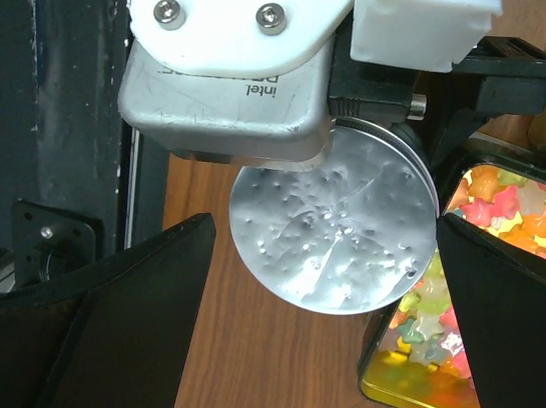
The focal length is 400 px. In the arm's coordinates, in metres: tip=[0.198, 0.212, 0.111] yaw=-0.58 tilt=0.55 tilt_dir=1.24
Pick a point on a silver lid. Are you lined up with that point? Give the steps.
Silver lid: at (337, 238)
Spot straight below the gripper: (326, 211)
Offset right in the picture ≈ 0.005 m
Offset up in the picture ≈ -0.011 m
Picture right, in the arm's axes = (cos(yaw), sin(yaw)) = (cos(-0.58), sin(-0.58)) = (0.836, -0.548)
Picture up, in the arm's axes = (-sin(yaw), cos(yaw)) = (0.548, 0.836)
Move = offset right · picture right + offset up · picture up = 0.005 · (0.836, -0.548) + (-0.011) · (0.548, 0.836) = (-0.002, -0.012) m
Target = tip + move = (0.198, 0.212) + (-0.002, -0.012) = (0.196, 0.200) m
Length of the move = √((-0.002)² + (-0.012)²) = 0.012 m
Lined up (within 0.02 m)? 0.012 < 0.02, so yes
